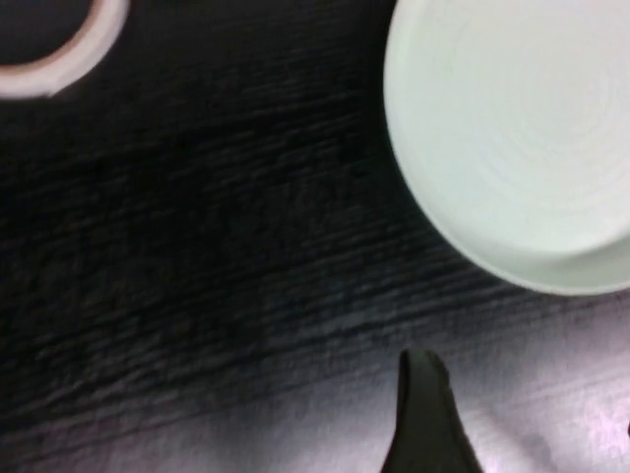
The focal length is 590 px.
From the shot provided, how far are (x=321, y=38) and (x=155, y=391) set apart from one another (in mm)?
183

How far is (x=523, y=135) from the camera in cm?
29.2

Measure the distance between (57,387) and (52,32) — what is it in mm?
160

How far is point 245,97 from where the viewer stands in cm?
27.9

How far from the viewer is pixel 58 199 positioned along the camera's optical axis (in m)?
0.268

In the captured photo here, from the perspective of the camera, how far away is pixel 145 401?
27.8 cm

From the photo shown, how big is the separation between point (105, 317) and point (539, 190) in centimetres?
21.6

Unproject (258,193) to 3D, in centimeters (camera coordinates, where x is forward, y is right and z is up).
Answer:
(28.1, -2.5, 2.4)

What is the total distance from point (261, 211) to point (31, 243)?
10.3cm

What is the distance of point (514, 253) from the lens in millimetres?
291

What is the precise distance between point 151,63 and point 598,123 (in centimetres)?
21.8

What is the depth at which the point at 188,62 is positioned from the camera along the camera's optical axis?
0.275m

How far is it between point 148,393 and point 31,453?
5.8 cm

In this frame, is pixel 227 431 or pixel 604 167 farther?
pixel 604 167

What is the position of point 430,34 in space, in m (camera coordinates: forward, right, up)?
(0.279, 0.055, 0.098)

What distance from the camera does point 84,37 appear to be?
26.1 centimetres

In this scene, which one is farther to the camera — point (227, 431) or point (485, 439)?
point (485, 439)

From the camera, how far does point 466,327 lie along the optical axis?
0.976ft

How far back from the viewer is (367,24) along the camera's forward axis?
0.938 ft

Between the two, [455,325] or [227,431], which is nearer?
[227,431]

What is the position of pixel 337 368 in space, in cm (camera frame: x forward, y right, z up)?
(28.9, 1.2, -6.0)
